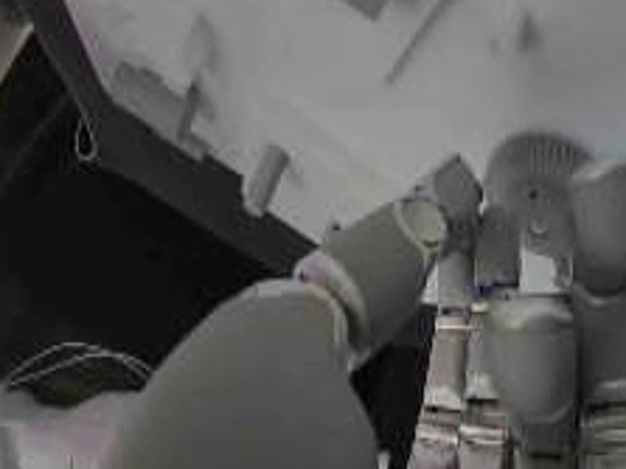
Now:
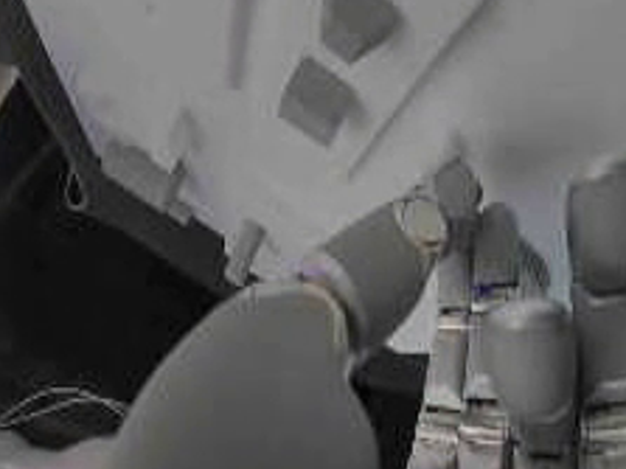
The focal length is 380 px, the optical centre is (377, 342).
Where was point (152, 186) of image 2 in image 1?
[164, 116]
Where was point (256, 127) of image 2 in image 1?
[283, 25]
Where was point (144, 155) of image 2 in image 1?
[156, 78]
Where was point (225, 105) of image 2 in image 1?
[248, 1]
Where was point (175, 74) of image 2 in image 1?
out of view
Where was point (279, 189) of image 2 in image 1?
[305, 103]
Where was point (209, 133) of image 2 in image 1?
[227, 41]
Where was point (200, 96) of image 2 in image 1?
out of view
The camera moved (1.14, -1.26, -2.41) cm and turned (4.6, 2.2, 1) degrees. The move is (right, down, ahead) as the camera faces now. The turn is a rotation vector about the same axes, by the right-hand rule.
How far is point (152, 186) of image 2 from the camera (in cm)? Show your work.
In image 1: (164, 116)
Lens distortion: too large to triangulate
Depth: about 23.8 cm
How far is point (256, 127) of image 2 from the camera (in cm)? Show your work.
In image 1: (283, 25)
Lens distortion: too large to triangulate
Depth: about 17.1 cm
